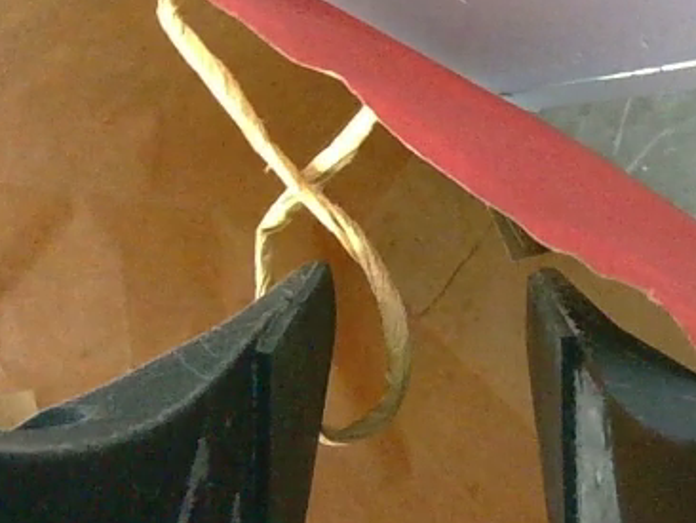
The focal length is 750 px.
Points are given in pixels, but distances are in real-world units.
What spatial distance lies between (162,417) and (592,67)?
1.135 ft

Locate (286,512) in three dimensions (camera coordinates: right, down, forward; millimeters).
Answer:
(-9, 37, 117)

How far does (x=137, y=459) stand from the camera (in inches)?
2.74

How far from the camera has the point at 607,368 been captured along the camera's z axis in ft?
0.289

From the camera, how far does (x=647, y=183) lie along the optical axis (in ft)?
1.160

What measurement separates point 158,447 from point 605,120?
34.7 cm

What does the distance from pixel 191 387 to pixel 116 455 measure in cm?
2.1

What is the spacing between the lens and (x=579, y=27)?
328 millimetres

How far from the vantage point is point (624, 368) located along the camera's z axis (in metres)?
0.088

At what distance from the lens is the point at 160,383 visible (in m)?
0.089

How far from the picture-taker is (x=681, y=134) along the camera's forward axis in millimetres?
343

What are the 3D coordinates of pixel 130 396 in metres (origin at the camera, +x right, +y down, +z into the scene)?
(-0.023, 0.014, 0.085)

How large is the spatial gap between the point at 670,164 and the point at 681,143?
0.012 metres

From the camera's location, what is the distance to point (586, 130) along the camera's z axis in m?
0.380

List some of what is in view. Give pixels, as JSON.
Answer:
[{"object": "twisted handle", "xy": [316, 206]}]
